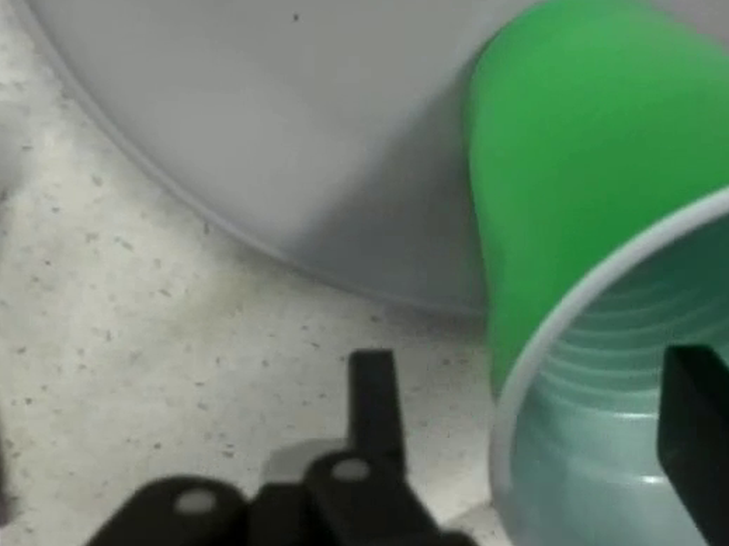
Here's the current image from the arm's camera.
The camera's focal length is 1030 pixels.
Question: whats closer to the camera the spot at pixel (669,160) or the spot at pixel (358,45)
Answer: spot at pixel (669,160)

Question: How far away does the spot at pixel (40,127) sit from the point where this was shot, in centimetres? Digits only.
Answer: 24.6

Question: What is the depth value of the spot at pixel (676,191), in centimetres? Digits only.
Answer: 14.0

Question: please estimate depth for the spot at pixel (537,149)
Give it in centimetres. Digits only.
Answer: 18.5

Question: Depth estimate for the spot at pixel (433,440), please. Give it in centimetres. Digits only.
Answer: 31.2

